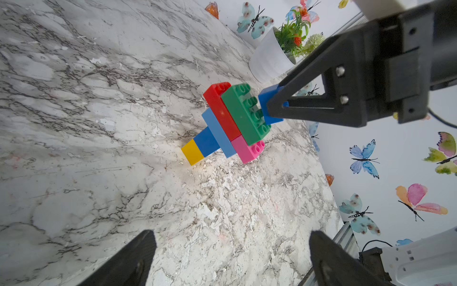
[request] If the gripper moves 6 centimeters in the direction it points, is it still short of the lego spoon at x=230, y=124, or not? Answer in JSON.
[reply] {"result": true}
